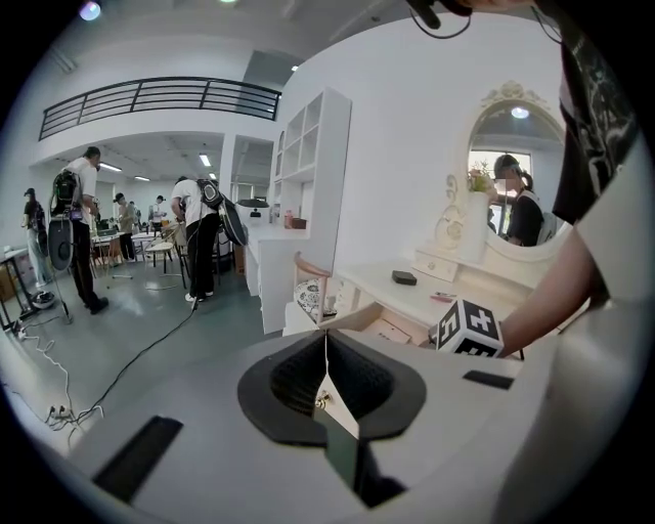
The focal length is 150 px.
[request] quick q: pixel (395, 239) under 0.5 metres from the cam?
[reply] no
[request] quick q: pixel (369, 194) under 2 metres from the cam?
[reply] yes
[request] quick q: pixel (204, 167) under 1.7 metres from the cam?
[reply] no
